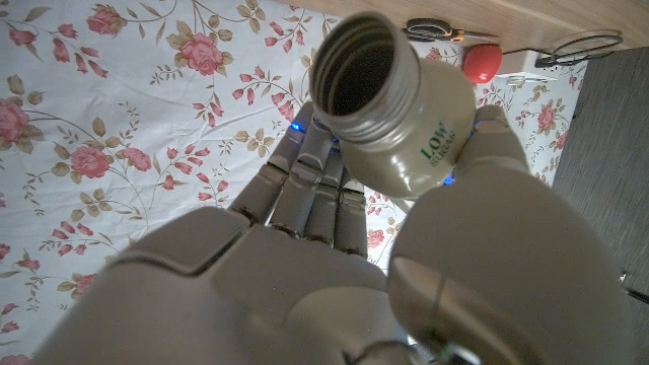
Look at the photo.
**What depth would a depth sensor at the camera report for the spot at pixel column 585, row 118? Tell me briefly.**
Roughly 1.423 m from the viewpoint.

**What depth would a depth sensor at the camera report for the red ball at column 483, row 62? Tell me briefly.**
Roughly 0.494 m from the viewpoint.

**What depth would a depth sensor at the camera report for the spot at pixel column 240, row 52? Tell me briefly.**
Roughly 0.377 m from the viewpoint.

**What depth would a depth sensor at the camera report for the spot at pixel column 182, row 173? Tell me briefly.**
Roughly 0.400 m from the viewpoint.

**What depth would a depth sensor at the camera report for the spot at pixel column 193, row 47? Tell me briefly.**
Roughly 0.355 m from the viewpoint.

